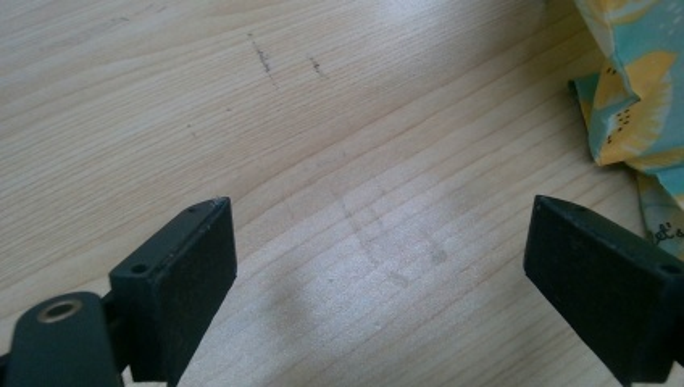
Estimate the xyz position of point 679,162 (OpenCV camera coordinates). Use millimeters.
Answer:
(115, -11, 118)

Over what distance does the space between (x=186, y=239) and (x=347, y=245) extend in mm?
68

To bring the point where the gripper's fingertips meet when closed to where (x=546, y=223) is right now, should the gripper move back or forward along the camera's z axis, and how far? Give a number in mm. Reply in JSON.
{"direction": "back", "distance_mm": 29}

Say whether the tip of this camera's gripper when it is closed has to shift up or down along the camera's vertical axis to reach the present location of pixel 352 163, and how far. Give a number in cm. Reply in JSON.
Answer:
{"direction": "up", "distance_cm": 2.0}

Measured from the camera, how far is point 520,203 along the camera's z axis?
0.427 ft

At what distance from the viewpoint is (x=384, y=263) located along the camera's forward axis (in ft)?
0.414

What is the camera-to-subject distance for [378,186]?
0.138 m

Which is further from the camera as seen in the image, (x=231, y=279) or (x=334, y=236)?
(x=334, y=236)

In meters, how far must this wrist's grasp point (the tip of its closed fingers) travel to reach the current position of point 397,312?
0.035

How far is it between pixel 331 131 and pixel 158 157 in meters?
0.077

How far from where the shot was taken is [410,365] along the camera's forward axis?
113mm

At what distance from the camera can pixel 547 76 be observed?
15.1 cm

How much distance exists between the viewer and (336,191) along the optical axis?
0.139m

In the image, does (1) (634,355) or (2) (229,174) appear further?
(2) (229,174)

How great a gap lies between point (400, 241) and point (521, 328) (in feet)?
0.158

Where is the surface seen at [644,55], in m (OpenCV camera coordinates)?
(0.099, -0.045, 0.114)

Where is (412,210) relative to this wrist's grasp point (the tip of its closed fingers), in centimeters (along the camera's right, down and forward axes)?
(1.7, -0.1, 1.9)

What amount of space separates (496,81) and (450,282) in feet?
0.299

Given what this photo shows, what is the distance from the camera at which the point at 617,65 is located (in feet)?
0.384

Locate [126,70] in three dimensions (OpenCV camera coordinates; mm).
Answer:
(-109, -63, 176)

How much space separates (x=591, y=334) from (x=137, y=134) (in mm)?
179

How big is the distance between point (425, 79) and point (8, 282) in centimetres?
18.9

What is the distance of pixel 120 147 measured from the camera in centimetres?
15.7

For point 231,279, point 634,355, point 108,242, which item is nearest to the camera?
point 634,355

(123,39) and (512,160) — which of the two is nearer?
(512,160)

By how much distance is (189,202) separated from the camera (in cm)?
14.3

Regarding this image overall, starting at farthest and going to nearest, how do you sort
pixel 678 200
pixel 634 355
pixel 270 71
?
1. pixel 270 71
2. pixel 678 200
3. pixel 634 355
